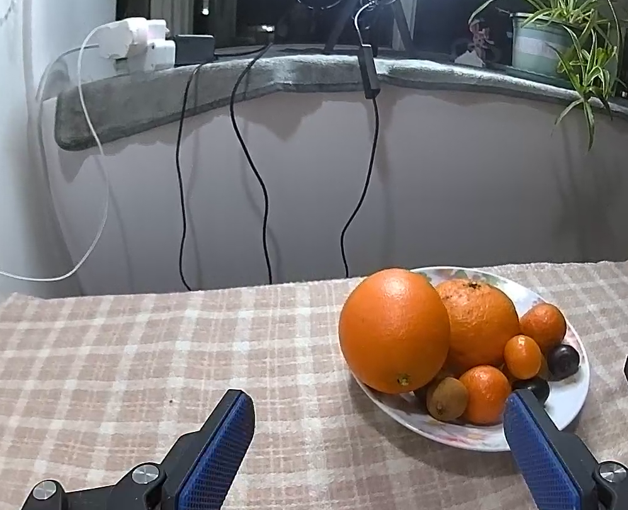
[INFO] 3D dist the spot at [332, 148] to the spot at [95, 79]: 33.8 cm
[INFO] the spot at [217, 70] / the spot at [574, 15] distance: 51.2 cm
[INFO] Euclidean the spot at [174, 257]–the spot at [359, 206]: 27.8 cm
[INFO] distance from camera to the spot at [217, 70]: 41.8 cm
